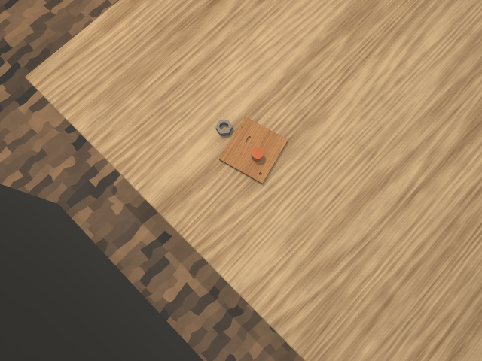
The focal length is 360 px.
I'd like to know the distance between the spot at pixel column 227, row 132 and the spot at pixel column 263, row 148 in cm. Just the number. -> 8.5
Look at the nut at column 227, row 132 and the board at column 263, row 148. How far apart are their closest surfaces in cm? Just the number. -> 1.1
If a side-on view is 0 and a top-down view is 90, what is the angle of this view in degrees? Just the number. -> 76
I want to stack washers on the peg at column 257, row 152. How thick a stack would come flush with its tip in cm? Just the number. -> 2.4
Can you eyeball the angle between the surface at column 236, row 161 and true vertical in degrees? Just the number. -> 90
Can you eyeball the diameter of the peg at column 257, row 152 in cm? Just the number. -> 2.6
